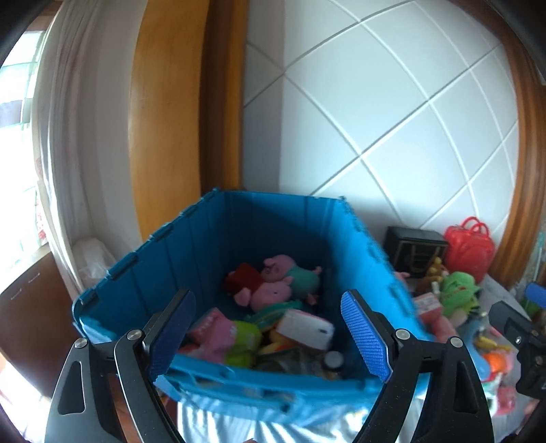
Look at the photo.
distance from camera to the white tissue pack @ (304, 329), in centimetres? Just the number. 32
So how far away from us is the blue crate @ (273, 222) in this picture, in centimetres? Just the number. 68
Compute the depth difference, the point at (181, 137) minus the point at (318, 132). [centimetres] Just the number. -9
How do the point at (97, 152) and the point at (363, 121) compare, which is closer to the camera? point at (363, 121)
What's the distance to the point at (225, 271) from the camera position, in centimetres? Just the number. 66
